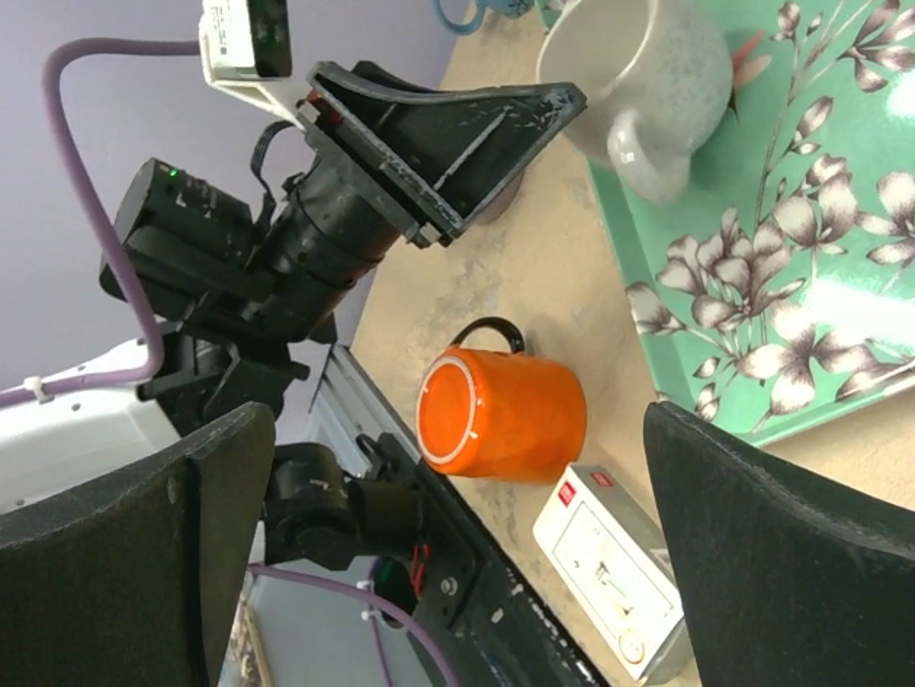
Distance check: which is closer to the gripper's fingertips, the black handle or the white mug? the white mug
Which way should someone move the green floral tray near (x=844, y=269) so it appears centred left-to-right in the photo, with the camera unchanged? left
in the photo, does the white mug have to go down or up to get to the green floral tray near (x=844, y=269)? down
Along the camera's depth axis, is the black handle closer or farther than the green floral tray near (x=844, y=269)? farther
